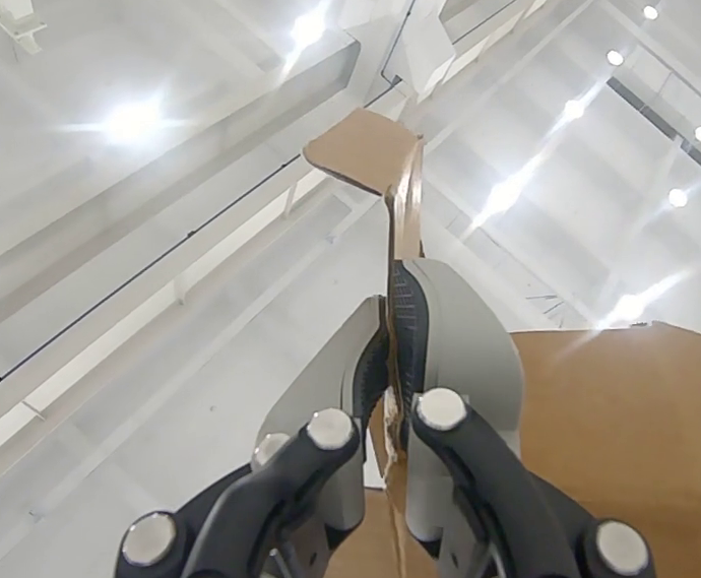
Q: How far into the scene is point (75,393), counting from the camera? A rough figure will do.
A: About 4.0 m.
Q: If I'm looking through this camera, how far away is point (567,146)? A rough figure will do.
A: Somewhere near 5.4 m.
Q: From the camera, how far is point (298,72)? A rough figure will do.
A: Roughly 5.3 m.
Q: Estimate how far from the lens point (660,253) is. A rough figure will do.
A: I'd estimate 5.0 m.
